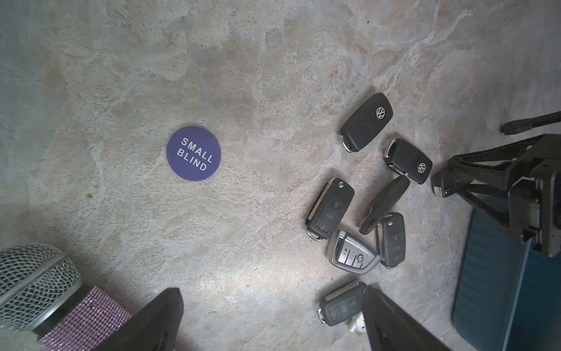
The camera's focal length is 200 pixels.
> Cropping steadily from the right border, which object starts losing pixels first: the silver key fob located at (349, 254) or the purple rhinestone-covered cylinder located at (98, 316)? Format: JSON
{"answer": "the silver key fob"}
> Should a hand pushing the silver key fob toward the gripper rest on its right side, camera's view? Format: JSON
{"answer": "yes"}
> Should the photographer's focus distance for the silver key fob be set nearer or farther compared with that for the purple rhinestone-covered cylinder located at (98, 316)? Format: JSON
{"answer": "farther"}
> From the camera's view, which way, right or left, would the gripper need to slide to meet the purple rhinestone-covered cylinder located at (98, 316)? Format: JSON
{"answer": "left"}
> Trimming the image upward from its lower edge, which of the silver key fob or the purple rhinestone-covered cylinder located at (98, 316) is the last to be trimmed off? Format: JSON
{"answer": "the silver key fob"}
